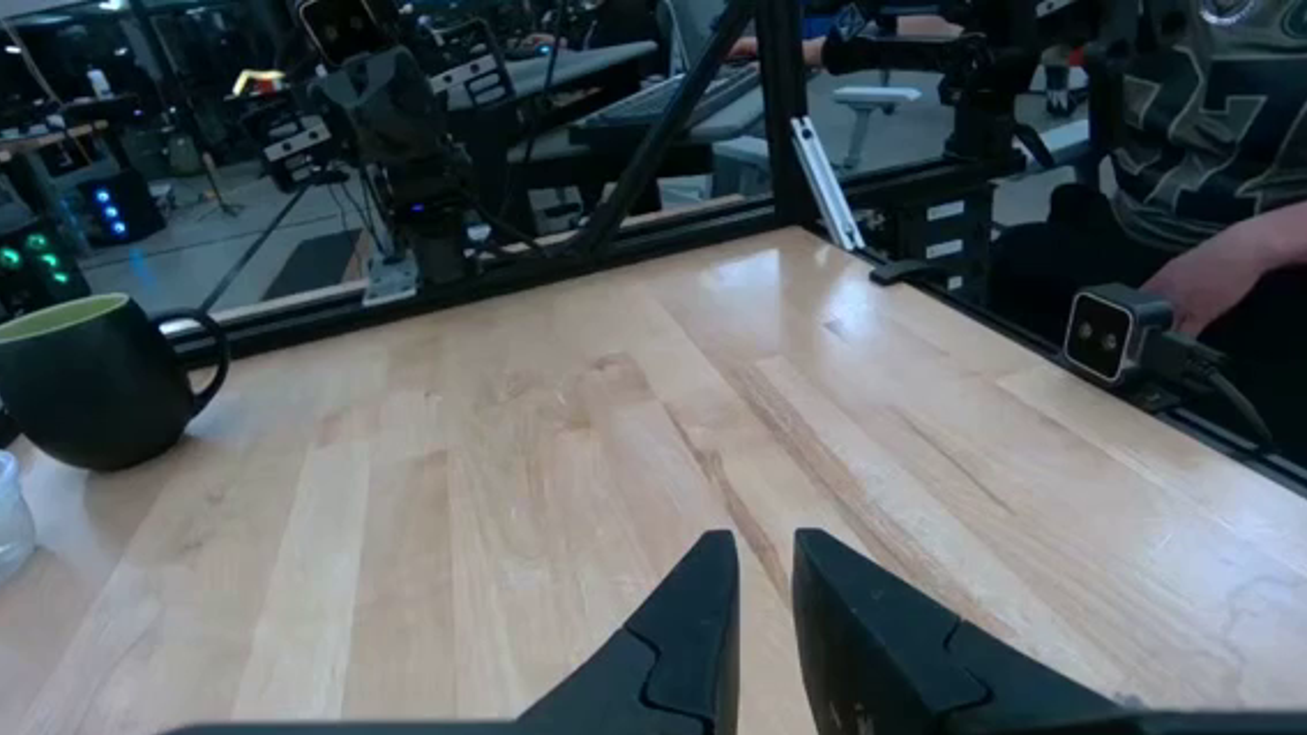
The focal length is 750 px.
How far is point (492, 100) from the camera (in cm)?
53.9
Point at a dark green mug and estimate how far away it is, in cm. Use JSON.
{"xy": [100, 402], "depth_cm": 48.3}
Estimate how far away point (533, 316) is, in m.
0.66
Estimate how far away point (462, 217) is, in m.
0.71
